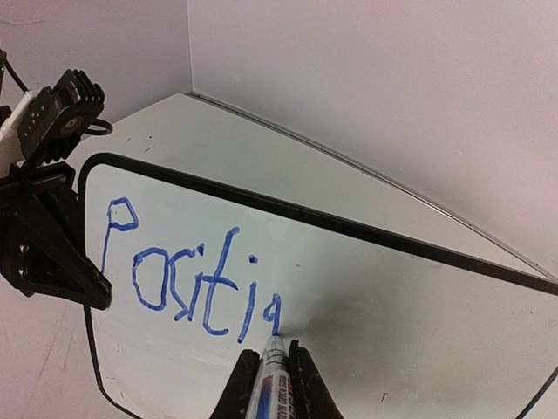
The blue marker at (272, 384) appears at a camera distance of 7.1 centimeters.
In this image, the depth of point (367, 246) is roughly 11.6 centimeters.
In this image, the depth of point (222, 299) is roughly 13.9 centimeters.
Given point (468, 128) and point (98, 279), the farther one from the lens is point (468, 128).
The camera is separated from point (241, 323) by 14.0 centimeters.
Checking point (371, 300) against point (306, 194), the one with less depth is point (371, 300).
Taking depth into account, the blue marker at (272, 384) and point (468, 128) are 43.8 centimeters apart.
